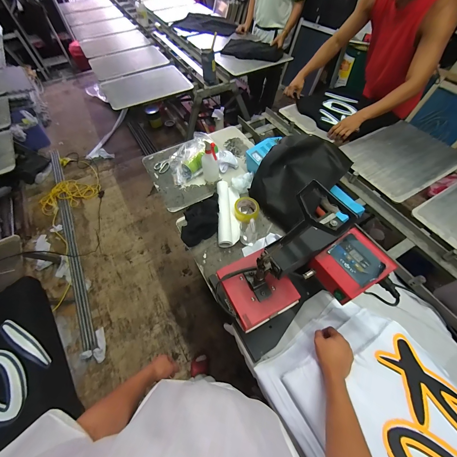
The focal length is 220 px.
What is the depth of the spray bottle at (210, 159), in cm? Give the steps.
Edge pixels: (207, 141), (211, 184)
True size ≈ 18.9 cm
Size in pixels = √((211 - 207)² + (184 - 141)²) = 43 px
Depth = focal length · true size / size in pixels = 220 · 18.9 / 43 = 96.7 cm
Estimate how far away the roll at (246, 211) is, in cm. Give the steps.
Edge pixels: (246, 196), (246, 223)
True size ≈ 11.0 cm
Size in pixels = 223 - 196 = 27 px
Depth = focal length · true size / size in pixels = 220 · 11.0 / 27 = 89.6 cm
